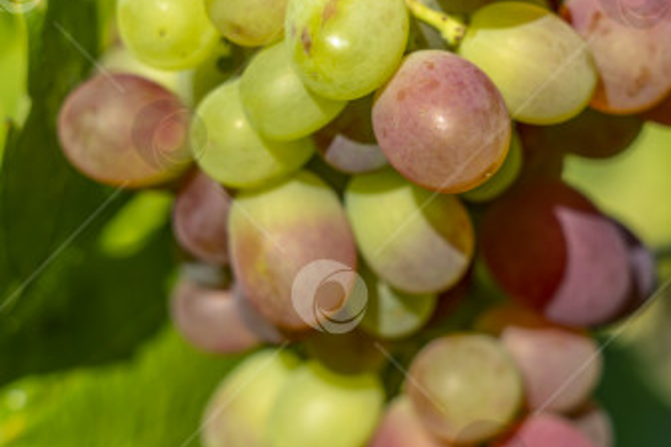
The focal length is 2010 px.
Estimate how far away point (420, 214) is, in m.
0.331
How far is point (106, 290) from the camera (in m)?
0.395
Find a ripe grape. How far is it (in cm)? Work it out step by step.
Location: (288, 246)
Endpoints: (272, 322), (304, 172)
Size in the image = √((304 − 272)² + (322 − 172)²) = 153 px
True size ≈ 2.6 cm
Distance from the camera = focal length × true size ÷ size in the image = 2010 × 2.6 ÷ 153 = 34.2 cm
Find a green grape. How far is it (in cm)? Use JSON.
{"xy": [346, 26], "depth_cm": 30.6}
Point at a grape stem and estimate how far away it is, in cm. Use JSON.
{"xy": [418, 6], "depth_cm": 32.5}
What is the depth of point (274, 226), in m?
0.334
